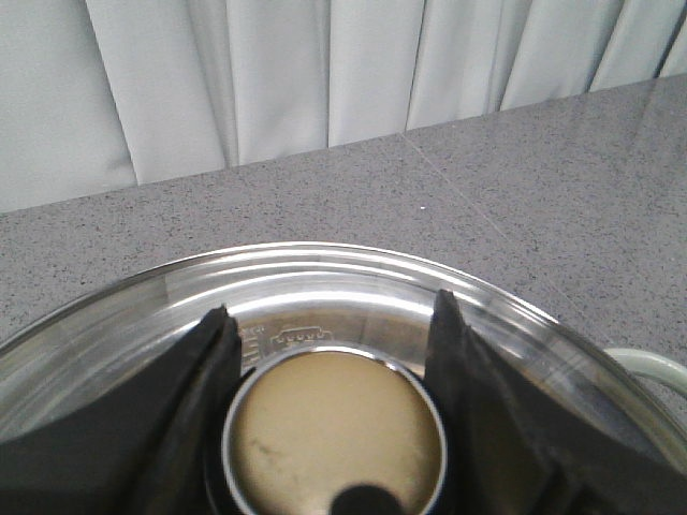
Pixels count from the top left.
Of the spot at pixel x=527, y=480 and the spot at pixel x=525, y=337, the one nearer the lens is the spot at pixel x=527, y=480.
The actual distance between the spot at pixel x=242, y=495 and the spot at pixel x=373, y=135 is close to 50.8 cm.
From the look of it, the spot at pixel x=242, y=495 is 8.3 cm from the camera.
Of the spot at pixel x=373, y=135 and the spot at pixel x=176, y=47, the camera is farther from the spot at pixel x=373, y=135.
The distance separating the spot at pixel x=176, y=47 and the spot at pixel x=540, y=498 is roughly 42.3 cm.
